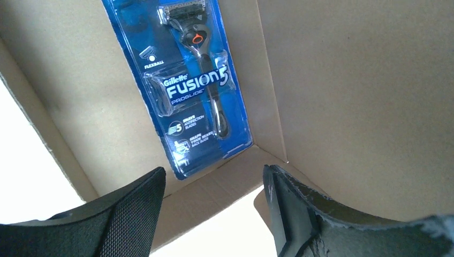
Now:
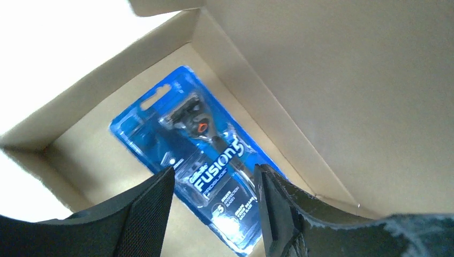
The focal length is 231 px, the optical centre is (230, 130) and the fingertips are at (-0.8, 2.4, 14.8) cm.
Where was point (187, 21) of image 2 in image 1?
out of view
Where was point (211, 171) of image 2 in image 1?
[188, 84]
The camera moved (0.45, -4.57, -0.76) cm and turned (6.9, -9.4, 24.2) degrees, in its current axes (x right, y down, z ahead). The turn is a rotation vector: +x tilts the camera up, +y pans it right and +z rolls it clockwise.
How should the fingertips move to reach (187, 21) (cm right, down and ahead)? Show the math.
Match in image 1: out of view, so can't triangulate
Depth ≈ 20.9 cm
Right of the camera = (x - centre x) · depth / focal length = (187 - 230) · 20.9 / 231 = -3.9 cm
Down from the camera = (y - centre y) · depth / focal length = (21 - 130) · 20.9 / 231 = -9.9 cm
From the fingertips = (right, down, depth) - fingertips = (-3.9, -9.9, 20.9) - (-0.8, 2.4, 14.8) = (-3.1, -12.3, 6.1) cm
Is that point where the fingertips would close? no
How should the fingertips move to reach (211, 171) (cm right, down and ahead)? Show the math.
Match in image 1: (188, 84)
Lens distortion: small
With the camera's turn undone = (188, 84) rotated by (-6.9, 9.4, -24.2) degrees = (217, 125)
Shift in y = 125 - 171 = -46 px
Pixels from centre = 125 - 130 = -5 px
Depth = (focal length · move down - pixels from centre · move ahead) / shift = (231 · (-4.57) - (-5) · (-0.76)) / (-46) = (-1055.67 - 3.8) / (-46) = -1059.47 / (-46) = 23.0 cm
Right of the camera = (x - centre x) · depth / focal length = (211 - 230) · 23.0 / 231 = -1.9 cm
Down from the camera = (y - centre y) · depth / focal length = (171 - 130) · 23.0 / 231 = 4.1 cm
From the fingertips = (right, down, depth) - fingertips = (-1.9, 4.1, 23.0) - (-0.8, 2.4, 14.8) = (-1.1, 1.7, 8.2) cm
Is that point where the fingertips would close? no
